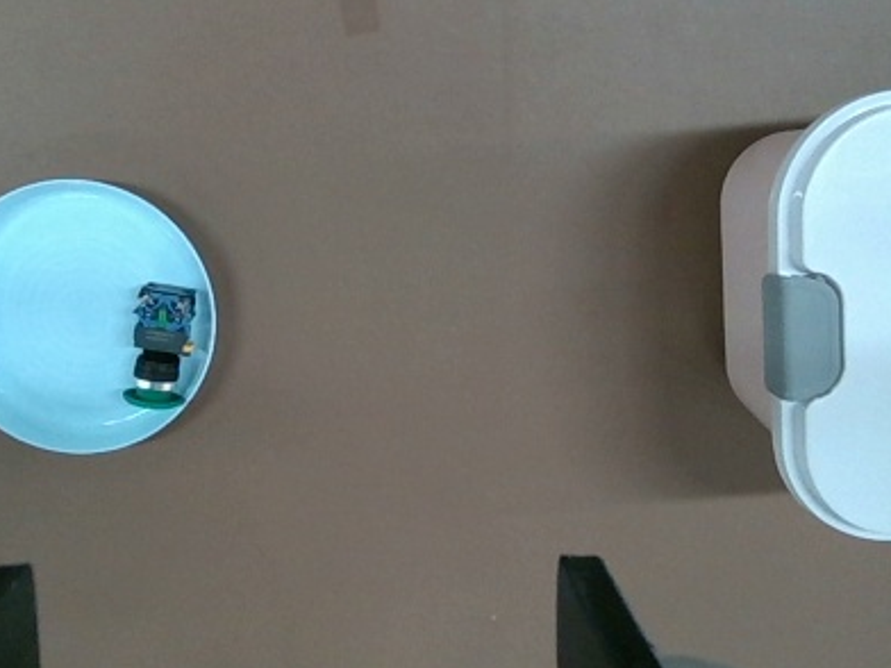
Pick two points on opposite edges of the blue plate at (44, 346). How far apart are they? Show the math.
Actual size ≈ 18.3 cm
Edges: (75, 180), (75, 453)
Apparent size = 453 - 180 = 273 px
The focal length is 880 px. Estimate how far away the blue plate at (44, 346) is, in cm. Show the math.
Depth = focal length × actual size / apparent size = 880 × 18.3 / 273 = 59.0 cm
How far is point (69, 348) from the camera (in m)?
0.59
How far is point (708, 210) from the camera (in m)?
0.59
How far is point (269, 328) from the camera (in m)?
0.59
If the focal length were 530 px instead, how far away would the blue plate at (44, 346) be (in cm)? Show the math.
Depth = focal length × actual size / apparent size = 530 × 18.3 / 273 = 35.5 cm
